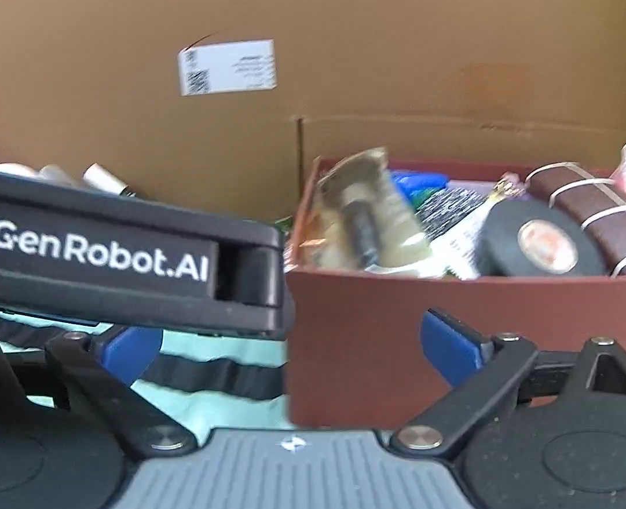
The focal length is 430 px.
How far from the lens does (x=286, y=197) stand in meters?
0.413

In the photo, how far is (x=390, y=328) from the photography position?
225mm

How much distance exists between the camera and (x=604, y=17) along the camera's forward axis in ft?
0.996

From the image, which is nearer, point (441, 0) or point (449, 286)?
point (449, 286)

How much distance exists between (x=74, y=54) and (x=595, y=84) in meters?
0.523

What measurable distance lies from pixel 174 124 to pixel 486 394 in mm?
380

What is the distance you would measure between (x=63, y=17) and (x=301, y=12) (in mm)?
242

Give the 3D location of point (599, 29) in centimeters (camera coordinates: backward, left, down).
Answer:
(-31.1, -28.3, -20.9)

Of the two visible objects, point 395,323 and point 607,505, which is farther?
point 395,323

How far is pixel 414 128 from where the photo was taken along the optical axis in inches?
14.69

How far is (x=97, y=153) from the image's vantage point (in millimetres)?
401

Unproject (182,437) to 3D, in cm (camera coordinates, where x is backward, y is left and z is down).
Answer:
(-6.0, 1.9, 2.8)

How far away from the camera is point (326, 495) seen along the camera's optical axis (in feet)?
0.165

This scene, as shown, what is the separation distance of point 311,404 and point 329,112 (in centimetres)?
24.6

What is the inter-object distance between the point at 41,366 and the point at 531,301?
21.9cm

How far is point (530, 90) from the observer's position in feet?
1.143

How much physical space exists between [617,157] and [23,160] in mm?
665

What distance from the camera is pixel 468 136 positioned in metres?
0.375

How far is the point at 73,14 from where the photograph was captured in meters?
0.330

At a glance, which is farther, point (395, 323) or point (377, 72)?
point (377, 72)

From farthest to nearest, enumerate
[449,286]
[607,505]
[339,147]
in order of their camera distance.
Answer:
[339,147] > [449,286] > [607,505]

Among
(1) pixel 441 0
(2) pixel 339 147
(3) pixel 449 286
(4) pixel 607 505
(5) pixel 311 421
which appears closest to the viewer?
(4) pixel 607 505

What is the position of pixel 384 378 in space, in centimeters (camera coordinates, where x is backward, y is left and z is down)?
(-24.5, -4.2, 7.3)
